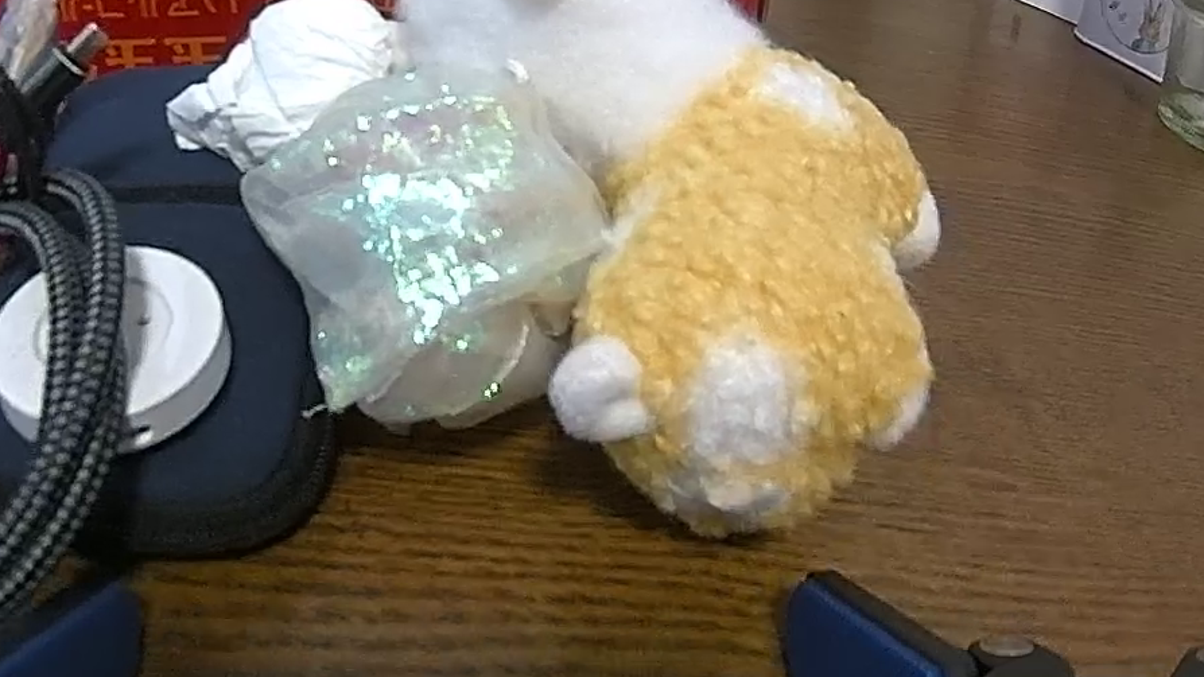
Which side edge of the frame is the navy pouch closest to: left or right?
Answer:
left
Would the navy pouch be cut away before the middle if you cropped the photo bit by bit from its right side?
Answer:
no
